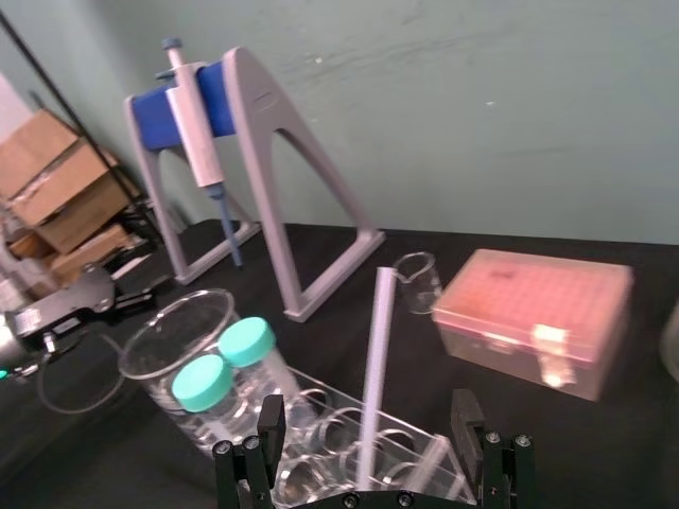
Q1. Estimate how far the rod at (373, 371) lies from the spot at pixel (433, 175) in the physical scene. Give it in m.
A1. Approx. 0.665 metres.

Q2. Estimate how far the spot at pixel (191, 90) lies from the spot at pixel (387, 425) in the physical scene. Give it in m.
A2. Approx. 0.367 metres.

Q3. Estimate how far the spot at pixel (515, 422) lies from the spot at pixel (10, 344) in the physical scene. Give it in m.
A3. Approx. 0.456 metres.

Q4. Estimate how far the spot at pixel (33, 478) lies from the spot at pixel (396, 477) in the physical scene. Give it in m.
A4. Approx. 0.396 metres.

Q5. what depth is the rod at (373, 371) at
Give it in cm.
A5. Approx. 19.4 centimetres.

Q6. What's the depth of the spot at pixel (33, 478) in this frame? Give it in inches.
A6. Approx. 16.6 inches.

